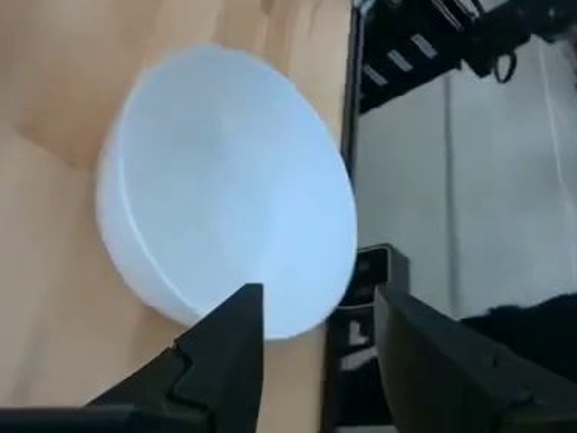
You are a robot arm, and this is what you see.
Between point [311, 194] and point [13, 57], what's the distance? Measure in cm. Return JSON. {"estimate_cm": 18.3}
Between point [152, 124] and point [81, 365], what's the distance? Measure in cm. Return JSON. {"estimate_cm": 13.0}
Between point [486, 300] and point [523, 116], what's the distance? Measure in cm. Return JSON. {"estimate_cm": 168.6}
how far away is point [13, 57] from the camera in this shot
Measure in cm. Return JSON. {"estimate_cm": 24.8}
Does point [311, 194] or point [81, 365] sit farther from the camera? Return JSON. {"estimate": "point [311, 194]"}
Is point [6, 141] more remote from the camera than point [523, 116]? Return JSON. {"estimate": false}
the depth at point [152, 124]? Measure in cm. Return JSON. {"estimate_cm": 27.3}
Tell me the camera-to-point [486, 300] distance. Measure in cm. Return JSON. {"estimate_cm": 236.1}
